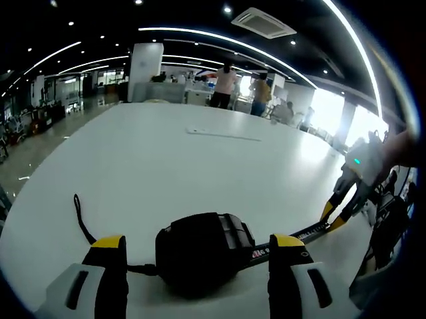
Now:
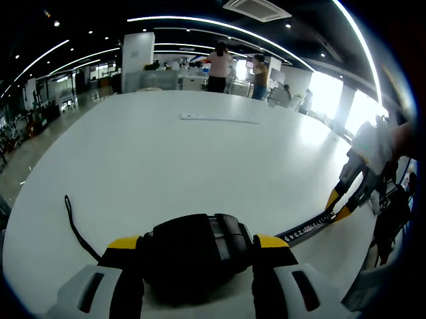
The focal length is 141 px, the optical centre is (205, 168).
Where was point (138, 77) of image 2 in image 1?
[145, 87]
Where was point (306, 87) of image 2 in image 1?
[308, 104]
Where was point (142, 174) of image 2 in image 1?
[151, 180]
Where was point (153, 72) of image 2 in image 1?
[160, 84]
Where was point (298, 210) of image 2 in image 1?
[295, 220]
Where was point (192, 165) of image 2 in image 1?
[198, 176]
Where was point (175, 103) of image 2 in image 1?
[181, 116]
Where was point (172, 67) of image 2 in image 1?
[178, 80]
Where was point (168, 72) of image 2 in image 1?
[174, 85]
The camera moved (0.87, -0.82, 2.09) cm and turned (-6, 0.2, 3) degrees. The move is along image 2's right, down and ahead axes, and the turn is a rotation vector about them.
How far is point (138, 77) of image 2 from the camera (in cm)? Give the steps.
In image 1: (145, 87)
Lens distortion: too large to triangulate
Depth by eye: about 86.9 cm
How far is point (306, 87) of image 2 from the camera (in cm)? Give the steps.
In image 1: (308, 104)
Lens distortion: too large to triangulate
Depth by eye: about 360.2 cm
